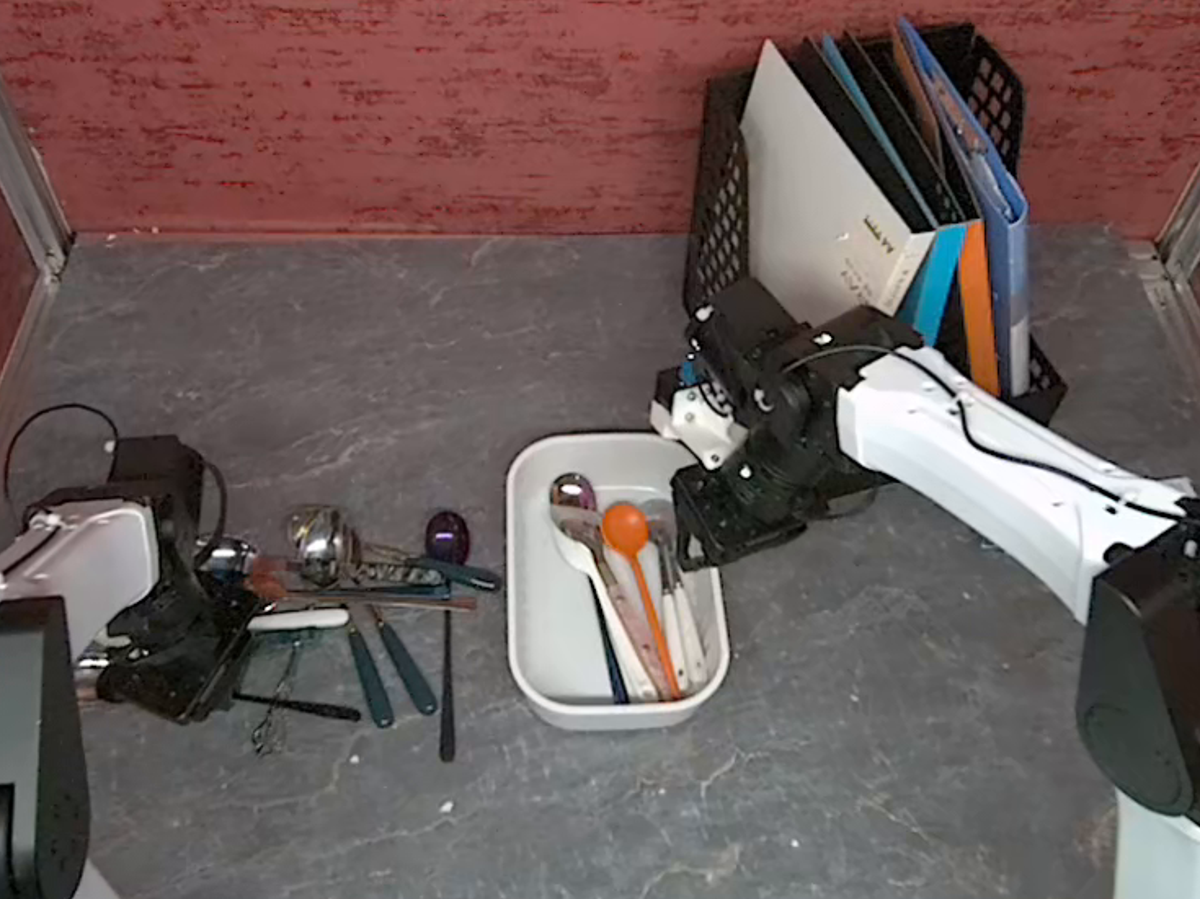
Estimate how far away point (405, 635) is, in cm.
94.7
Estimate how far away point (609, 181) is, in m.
1.216
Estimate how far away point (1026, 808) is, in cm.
87.4
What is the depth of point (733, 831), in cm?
85.9
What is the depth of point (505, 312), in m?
1.176
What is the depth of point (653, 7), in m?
1.047
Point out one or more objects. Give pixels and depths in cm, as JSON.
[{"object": "dark blue handled spoon", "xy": [572, 495], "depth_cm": 101.4}, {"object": "orange spoon", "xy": [624, 527], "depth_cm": 99.5}, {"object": "teal folder", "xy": [934, 247], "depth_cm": 82.6}, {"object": "black mesh file holder", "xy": [991, 67], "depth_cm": 101.5}, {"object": "blue folder", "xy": [1008, 212], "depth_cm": 84.5}]
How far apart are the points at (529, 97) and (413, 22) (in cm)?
13.3
